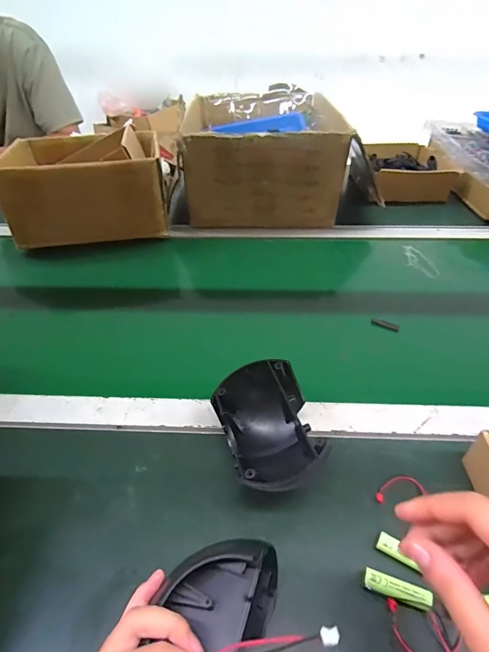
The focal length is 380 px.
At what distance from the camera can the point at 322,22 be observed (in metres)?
1.934

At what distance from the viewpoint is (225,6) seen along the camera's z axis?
1879mm

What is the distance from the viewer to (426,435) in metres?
0.415

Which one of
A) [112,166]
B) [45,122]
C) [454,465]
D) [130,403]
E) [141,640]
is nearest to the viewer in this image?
[141,640]

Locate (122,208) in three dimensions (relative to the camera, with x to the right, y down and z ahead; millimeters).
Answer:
(-230, -219, 716)

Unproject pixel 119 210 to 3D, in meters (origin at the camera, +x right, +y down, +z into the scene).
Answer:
(-0.236, -0.216, 0.718)

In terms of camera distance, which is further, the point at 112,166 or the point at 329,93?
the point at 329,93

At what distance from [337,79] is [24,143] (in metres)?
1.815

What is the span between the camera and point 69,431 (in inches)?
16.07

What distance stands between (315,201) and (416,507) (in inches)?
25.17

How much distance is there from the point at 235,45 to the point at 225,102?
4.150ft

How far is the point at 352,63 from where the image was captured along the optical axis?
1969 mm

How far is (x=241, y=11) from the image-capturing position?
74.78 inches

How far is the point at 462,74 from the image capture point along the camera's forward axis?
190.4cm

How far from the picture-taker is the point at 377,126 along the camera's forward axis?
2106 mm

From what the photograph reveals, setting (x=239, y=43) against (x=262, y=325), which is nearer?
(x=262, y=325)

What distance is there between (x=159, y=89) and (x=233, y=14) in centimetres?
49.6

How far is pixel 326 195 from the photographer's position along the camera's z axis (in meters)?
0.736

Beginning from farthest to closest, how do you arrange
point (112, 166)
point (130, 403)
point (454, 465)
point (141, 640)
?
point (112, 166)
point (130, 403)
point (454, 465)
point (141, 640)

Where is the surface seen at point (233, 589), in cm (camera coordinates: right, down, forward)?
(-0.7, 17.3, 24.3)

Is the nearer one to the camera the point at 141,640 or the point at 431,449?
the point at 141,640

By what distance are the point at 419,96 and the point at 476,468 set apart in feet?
7.166

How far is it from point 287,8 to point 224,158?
5.760 ft
